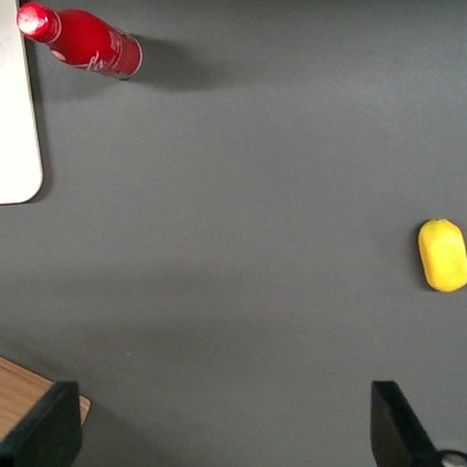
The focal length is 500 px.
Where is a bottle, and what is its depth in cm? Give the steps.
Pixel: (82, 41)
Edge pixels: (68, 65), (89, 13)
Apparent size = sqrt((89 - 68)**2 + (65 - 13)**2) = 56 px
Real size ~ 5.1 cm
Distance from the camera = focal length * real size / apparent size = 500 * 5.1 / 56 = 45.5 cm
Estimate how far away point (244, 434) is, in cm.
63.3
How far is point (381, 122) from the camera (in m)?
0.553
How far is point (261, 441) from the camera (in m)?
0.632
